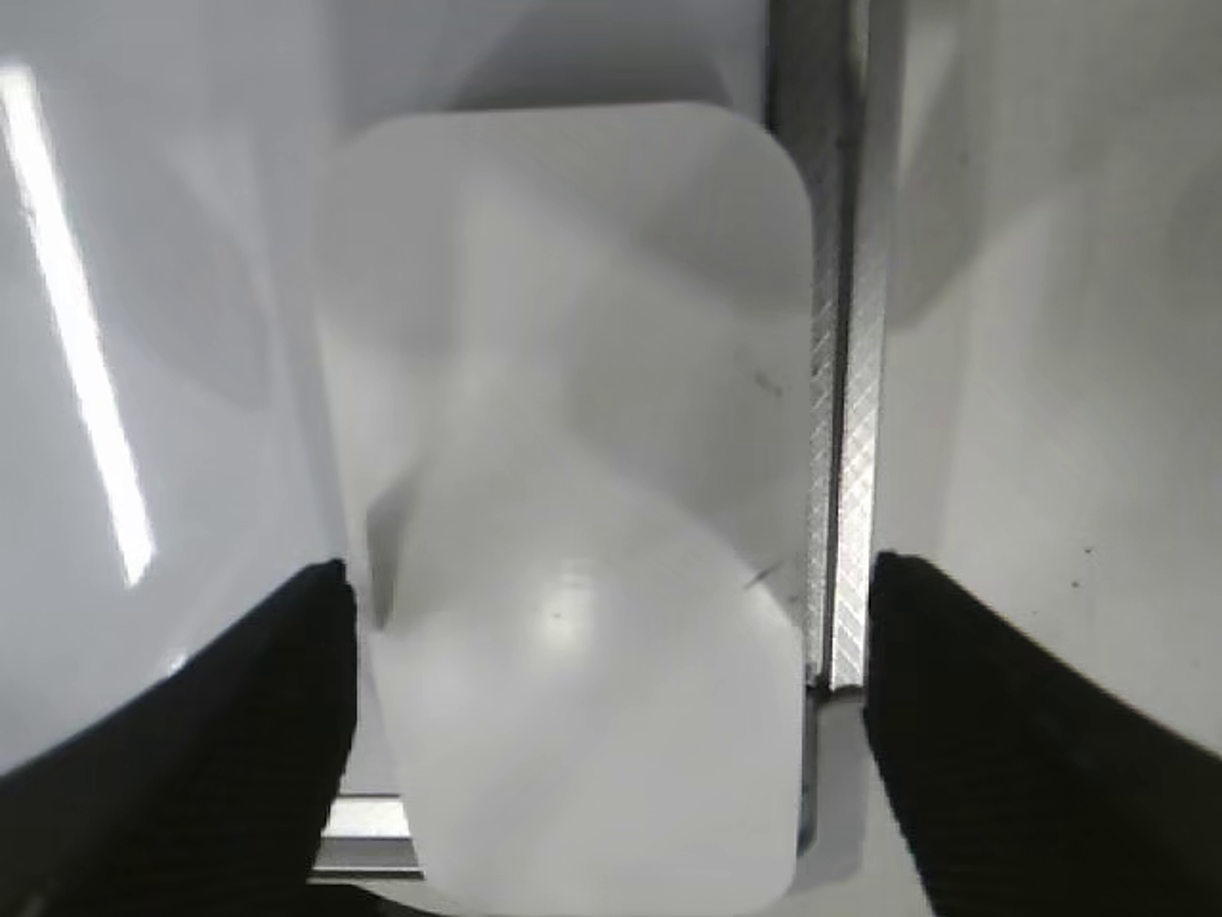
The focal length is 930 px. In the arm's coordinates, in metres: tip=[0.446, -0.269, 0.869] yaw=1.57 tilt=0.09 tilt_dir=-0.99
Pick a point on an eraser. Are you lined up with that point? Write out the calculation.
Eraser: pixel (573, 516)
Going straight down, the gripper lands at: (607, 602)
Error right in the image ≈ -0.004 m
Error up in the image ≈ 0.012 m
Image right, in the arm's axes = (cos(yaw), sin(yaw)) = (cos(1.57), sin(1.57)) = (0.001, 1.000)
Image up, in the arm's axes = (-sin(yaw), cos(yaw)) = (-1.000, 0.001)
Move = error right × image right + error up × image up = -0.004 × (0.001, 1.000) + 0.012 × (-1.000, 0.001) = (-0.012, -0.004) m
Target = tip + move = (0.446, -0.269) + (-0.012, -0.004) = (0.434, -0.273) m
Distance to move = √((-0.012)² + (-0.004)²) = 0.013 m
Lined up (within 0.02 m)? 0.013 < 0.02, so yes
